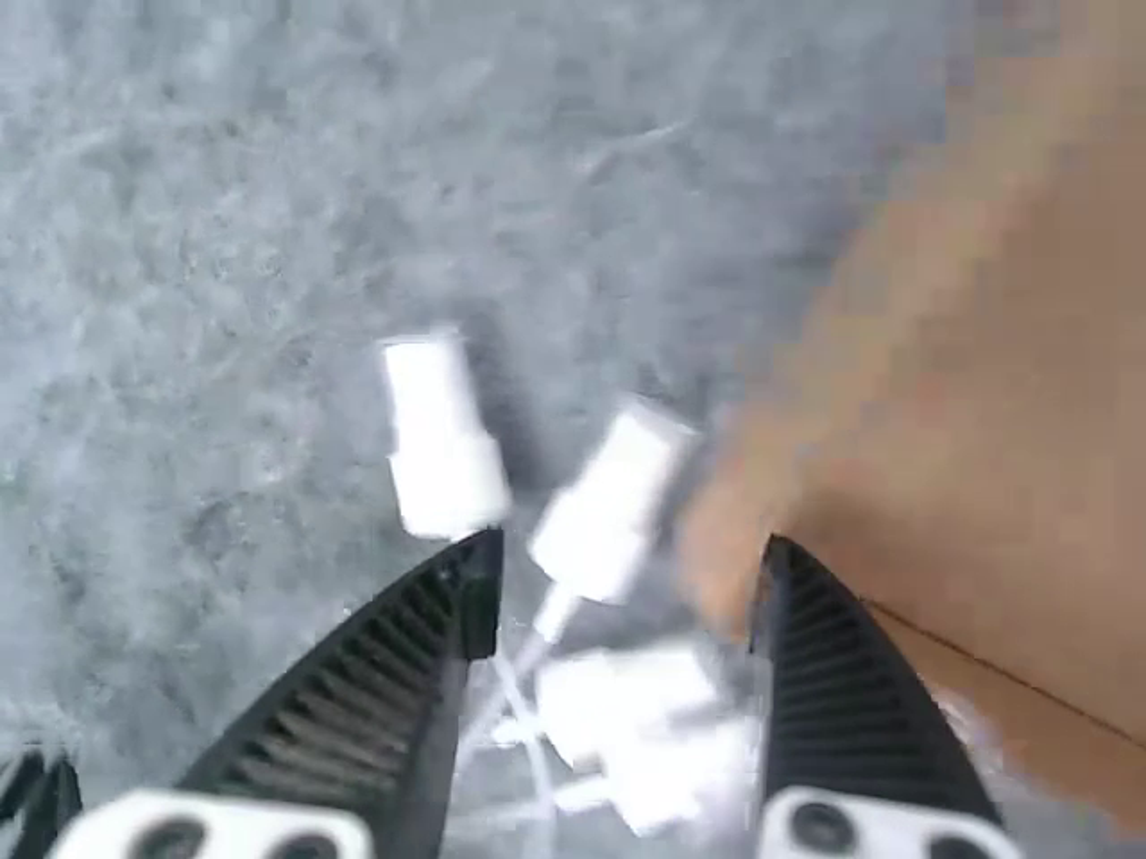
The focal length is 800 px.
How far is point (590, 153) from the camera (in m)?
0.173
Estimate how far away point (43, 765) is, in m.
0.193
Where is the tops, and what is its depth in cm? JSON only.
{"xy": [606, 510], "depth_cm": 18.6}
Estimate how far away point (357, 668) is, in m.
0.099
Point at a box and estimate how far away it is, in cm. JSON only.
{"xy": [967, 394], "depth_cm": 18.6}
